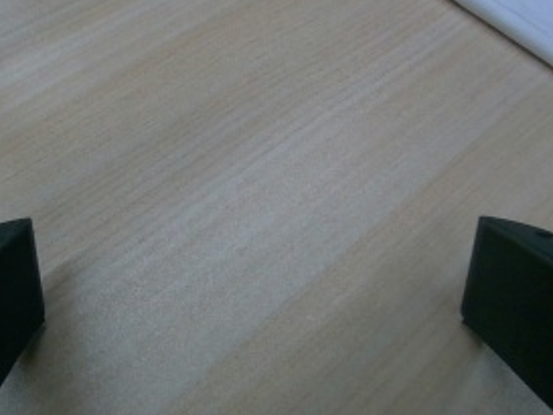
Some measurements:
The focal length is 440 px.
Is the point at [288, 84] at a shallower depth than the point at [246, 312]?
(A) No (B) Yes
(A)
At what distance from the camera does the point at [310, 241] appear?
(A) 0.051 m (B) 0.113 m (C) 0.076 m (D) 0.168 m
(B)
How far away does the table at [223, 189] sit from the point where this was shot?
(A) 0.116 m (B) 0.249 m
(A)
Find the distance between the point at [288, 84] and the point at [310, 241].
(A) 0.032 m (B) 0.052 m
(B)
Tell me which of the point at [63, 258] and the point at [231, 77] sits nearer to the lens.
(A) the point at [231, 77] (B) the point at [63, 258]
(B)
